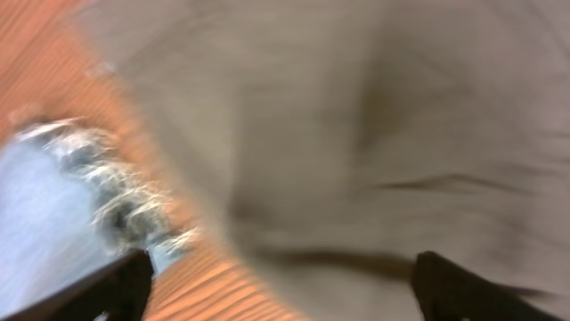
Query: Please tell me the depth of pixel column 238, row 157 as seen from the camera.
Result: 190 millimeters.
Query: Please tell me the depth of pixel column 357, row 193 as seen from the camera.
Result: 177 millimeters.
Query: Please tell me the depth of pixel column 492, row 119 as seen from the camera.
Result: 153 millimeters.
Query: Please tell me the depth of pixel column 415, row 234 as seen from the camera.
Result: 174 millimeters.
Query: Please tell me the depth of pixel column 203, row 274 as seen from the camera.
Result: 222 millimeters.
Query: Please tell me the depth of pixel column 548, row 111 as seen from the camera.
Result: 147 millimeters.
